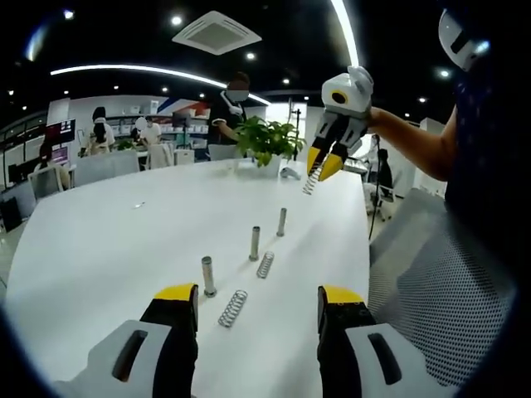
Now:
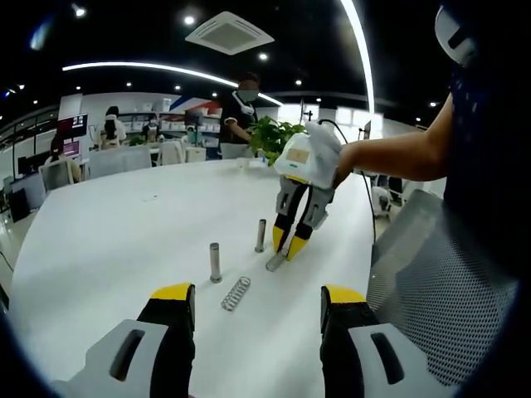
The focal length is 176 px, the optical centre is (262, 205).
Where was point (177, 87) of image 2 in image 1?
[165, 89]
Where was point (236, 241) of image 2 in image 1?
[229, 249]
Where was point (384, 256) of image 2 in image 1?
[382, 257]
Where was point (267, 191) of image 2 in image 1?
[258, 194]
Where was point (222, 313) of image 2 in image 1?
[220, 329]
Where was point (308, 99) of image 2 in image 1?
[296, 97]
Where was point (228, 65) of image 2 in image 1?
[215, 65]
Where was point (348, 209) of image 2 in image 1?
[342, 208]
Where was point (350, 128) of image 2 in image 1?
hidden
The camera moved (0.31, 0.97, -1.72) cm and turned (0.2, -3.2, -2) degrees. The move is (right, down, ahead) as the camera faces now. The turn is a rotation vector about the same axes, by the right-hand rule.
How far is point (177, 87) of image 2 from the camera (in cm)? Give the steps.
Same point in image 1: (165, 89)
Lens distortion: too large to triangulate
Depth ≈ 376.9 cm
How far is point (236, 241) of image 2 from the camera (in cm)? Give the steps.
Same point in image 1: (229, 249)
Lens distortion: small
Corrected for the turn = (229, 249) rotated by (-0.2, 3.2, 2) degrees = (238, 248)
Disparity in y = 248 − 241 = 7 px, too small to triangulate
Depth ≈ 31.5 cm
